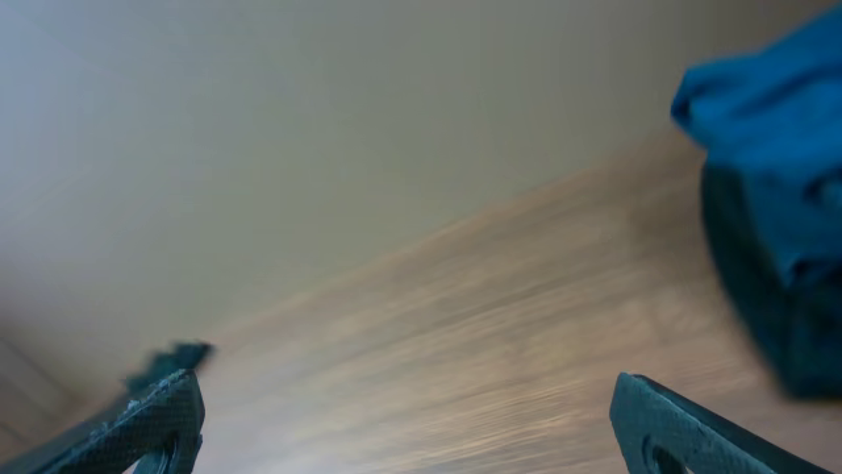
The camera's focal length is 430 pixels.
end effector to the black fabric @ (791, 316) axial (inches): 5.2
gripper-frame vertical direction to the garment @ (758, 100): up
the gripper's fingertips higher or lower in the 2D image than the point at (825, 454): higher
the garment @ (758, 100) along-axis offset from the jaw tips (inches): 8.2
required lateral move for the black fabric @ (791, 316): right
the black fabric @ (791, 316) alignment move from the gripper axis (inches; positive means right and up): (8.5, -2.8)
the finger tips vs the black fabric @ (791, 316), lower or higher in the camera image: lower
